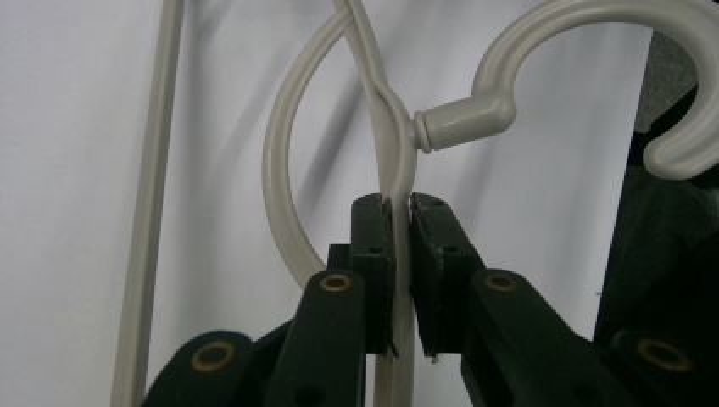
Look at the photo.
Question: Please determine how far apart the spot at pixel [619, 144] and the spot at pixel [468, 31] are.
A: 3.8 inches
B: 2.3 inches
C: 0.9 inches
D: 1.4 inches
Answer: A: 3.8 inches

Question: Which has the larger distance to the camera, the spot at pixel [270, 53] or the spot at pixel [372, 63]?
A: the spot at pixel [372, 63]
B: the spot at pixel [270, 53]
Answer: B: the spot at pixel [270, 53]

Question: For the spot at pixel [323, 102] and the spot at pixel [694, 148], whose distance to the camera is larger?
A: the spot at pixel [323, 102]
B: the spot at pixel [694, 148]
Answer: A: the spot at pixel [323, 102]

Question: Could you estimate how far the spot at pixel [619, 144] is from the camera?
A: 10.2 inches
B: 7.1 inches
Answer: B: 7.1 inches

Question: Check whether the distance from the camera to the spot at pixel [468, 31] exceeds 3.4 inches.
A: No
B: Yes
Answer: B: Yes

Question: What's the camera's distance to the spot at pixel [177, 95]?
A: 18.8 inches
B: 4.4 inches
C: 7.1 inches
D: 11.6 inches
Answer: C: 7.1 inches

